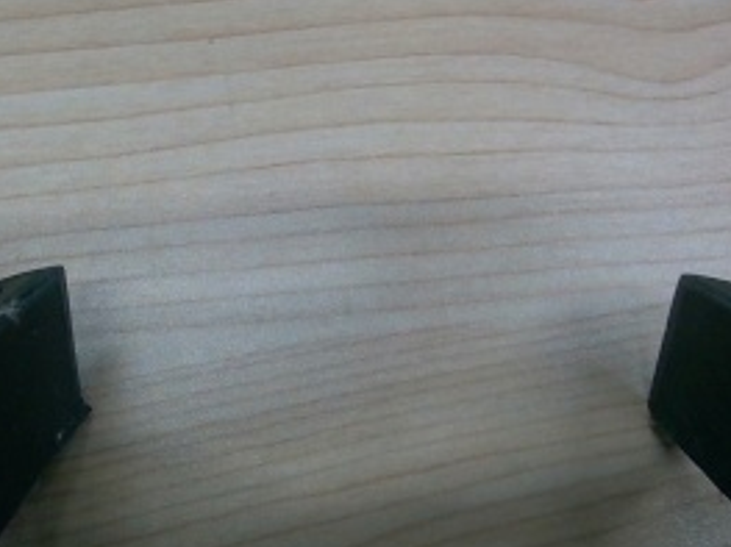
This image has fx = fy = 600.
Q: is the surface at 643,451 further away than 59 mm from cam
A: yes
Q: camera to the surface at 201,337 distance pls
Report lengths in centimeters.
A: About 9.7 cm from the camera.
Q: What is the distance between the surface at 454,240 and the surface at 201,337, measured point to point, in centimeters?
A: It comes to 4.7 cm.
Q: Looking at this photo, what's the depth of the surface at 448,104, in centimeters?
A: I'd say 12.2 cm.
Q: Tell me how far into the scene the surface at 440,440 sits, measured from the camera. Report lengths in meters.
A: Roughly 0.094 m.
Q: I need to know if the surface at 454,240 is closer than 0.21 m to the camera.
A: yes
